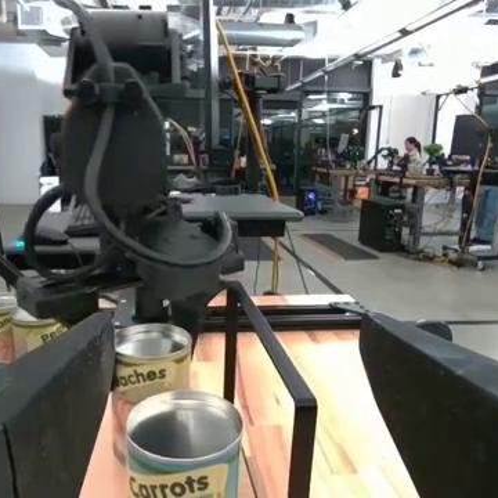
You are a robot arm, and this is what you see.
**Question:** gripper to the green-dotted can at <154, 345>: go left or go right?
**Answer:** left

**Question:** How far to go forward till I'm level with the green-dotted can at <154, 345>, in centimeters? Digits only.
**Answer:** 21.1

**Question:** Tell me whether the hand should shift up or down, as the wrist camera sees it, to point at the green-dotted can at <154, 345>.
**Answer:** down

